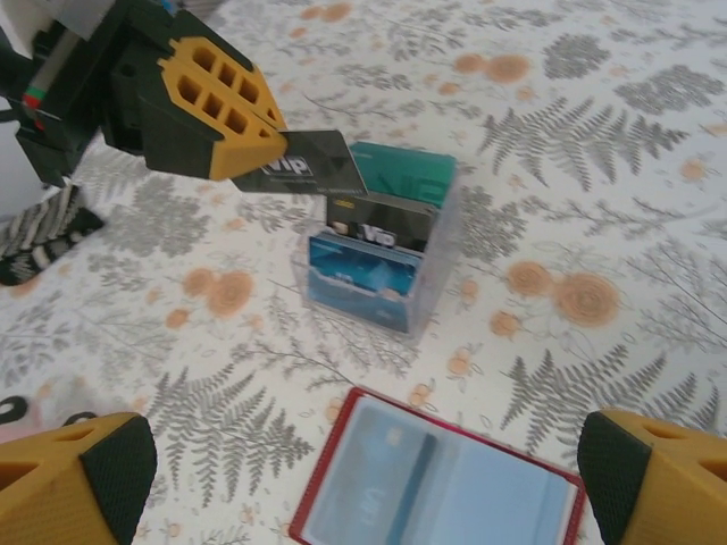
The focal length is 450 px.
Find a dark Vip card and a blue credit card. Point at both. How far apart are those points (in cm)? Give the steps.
Dark Vip card: at (316, 165), depth ≈ 23.9 cm
Blue credit card: at (377, 269), depth ≈ 31.9 cm
Gap across the image ≈ 6.6 cm
Depth gap = 31.9 − 23.9 = 8.0 cm
Total distance = √(gap across the image² + depth gap²) = √(6.6² + 8.0²) = 10.4 cm
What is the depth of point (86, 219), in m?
0.508
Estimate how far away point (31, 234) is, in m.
0.529
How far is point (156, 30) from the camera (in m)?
0.186
